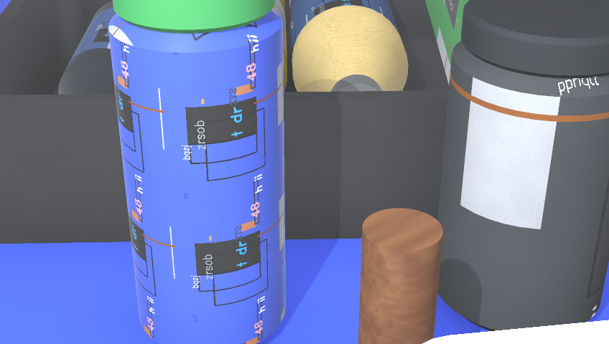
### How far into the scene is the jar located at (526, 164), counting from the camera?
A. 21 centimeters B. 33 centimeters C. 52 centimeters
B

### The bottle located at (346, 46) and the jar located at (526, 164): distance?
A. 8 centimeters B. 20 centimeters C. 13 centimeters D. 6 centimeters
B

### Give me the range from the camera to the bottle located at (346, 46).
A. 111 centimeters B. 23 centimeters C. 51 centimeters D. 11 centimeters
C

